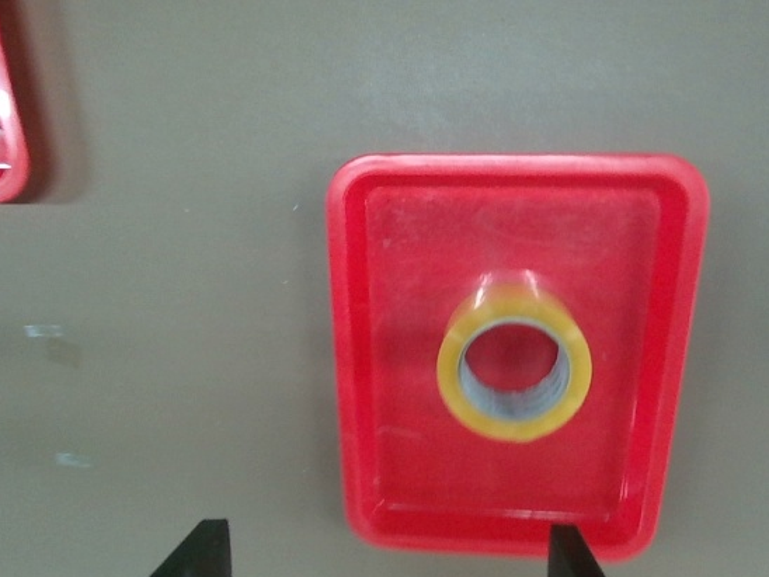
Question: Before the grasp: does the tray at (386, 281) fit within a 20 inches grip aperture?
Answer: Yep.

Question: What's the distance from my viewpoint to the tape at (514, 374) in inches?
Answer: 17.6 inches.

